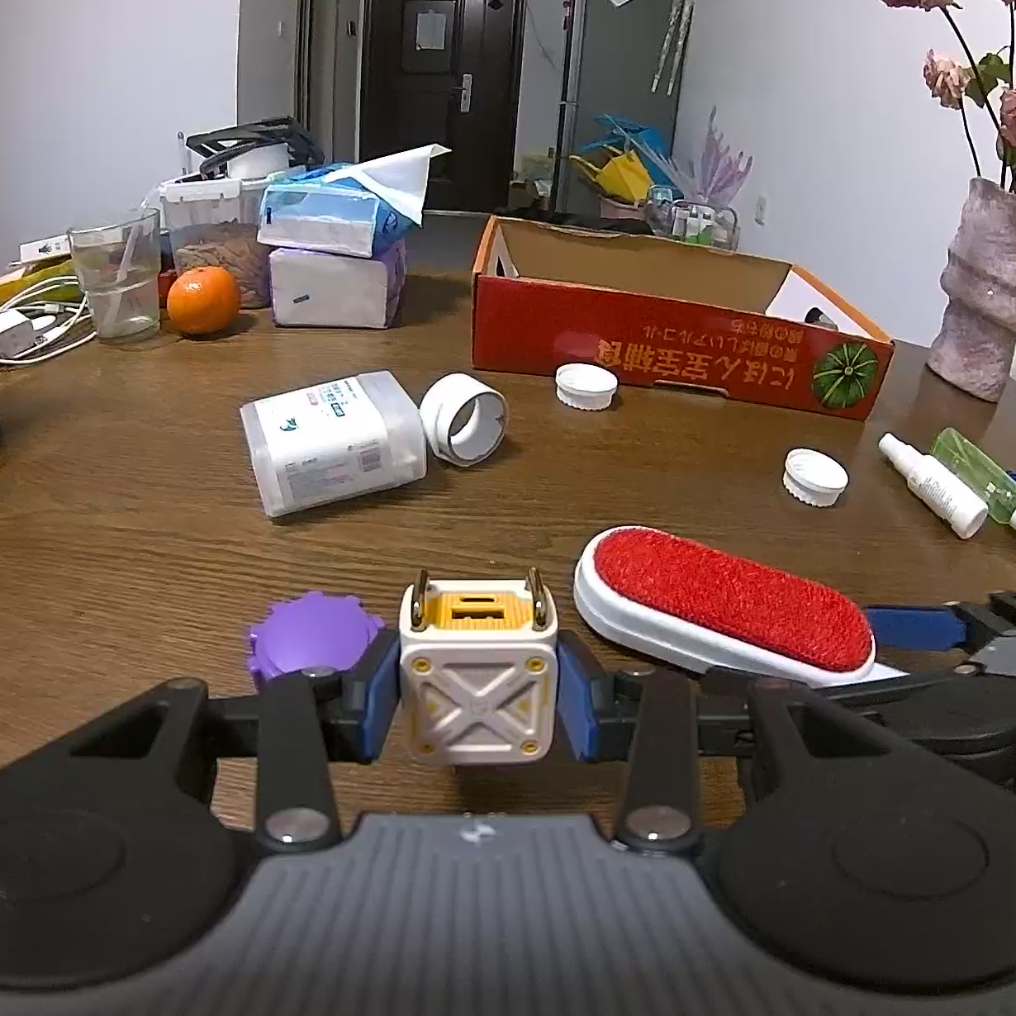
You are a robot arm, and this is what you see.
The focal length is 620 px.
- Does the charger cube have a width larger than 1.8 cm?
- yes
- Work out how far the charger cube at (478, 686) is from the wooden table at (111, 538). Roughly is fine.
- 23 cm
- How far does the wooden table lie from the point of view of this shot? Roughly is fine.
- 27 cm
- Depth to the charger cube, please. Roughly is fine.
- 14 cm
